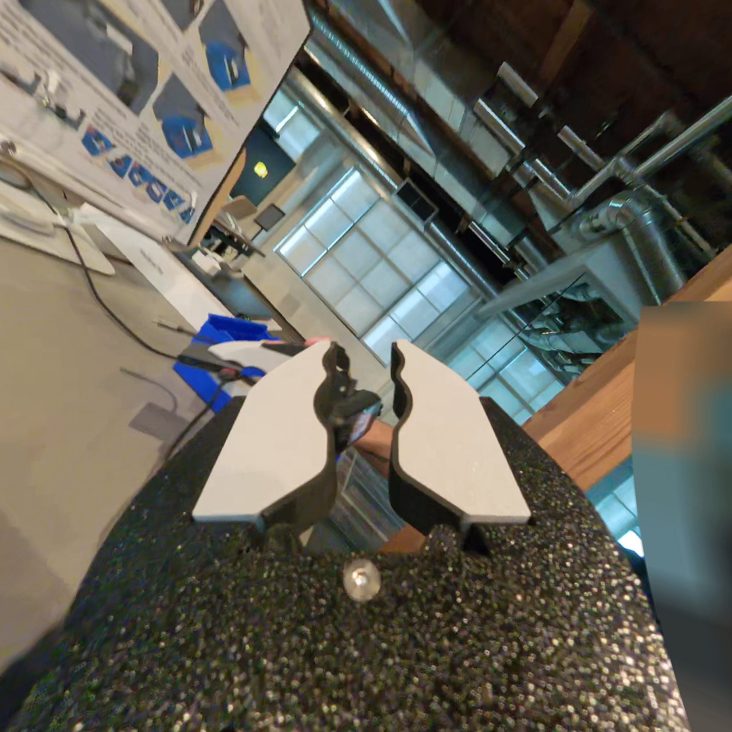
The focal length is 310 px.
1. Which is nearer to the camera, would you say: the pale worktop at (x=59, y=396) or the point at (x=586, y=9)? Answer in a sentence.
Checking the pale worktop at (x=59, y=396) against the point at (x=586, y=9), the one with less depth is the pale worktop at (x=59, y=396).
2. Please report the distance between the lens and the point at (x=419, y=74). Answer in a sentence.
The camera sees the point at (x=419, y=74) at a depth of 2623 mm.
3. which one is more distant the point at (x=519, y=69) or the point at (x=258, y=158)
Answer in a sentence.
Between the point at (x=519, y=69) and the point at (x=258, y=158), the object deeper in the scene is the point at (x=258, y=158).
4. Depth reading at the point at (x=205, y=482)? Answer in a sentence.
In this image, the depth of the point at (x=205, y=482) is roughly 68 mm.
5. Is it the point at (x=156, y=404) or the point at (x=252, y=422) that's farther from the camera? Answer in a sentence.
Comparing how far the point at (x=156, y=404) and the point at (x=252, y=422) are from the camera, the farther is the point at (x=156, y=404).
